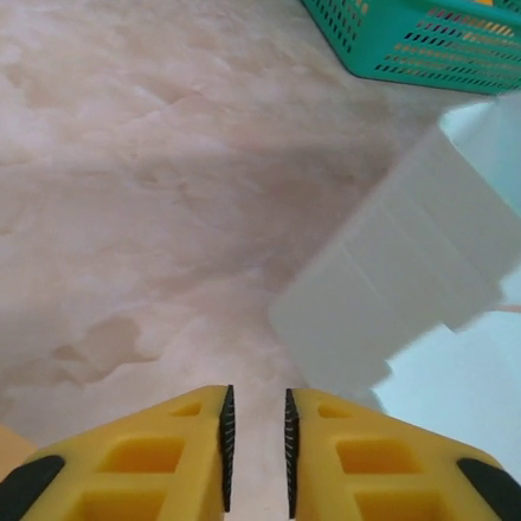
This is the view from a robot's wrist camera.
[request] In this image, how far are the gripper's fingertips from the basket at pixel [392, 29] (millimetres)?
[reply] 384 mm
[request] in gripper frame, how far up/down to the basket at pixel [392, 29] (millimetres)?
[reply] 61 mm up
